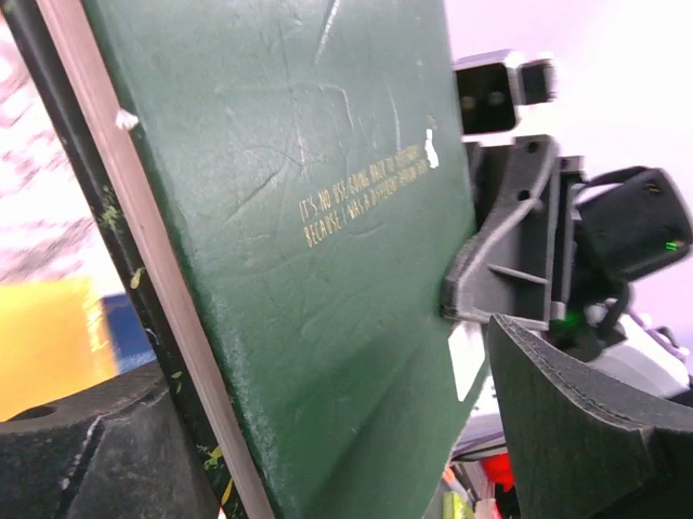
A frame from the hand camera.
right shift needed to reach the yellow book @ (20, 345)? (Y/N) N
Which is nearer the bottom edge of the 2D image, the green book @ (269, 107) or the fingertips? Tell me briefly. The fingertips are nearer the bottom of the 2D image than the green book @ (269, 107).
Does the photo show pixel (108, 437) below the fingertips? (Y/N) Y.
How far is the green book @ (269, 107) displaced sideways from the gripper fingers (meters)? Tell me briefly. Maybe 0.019 m to the left.
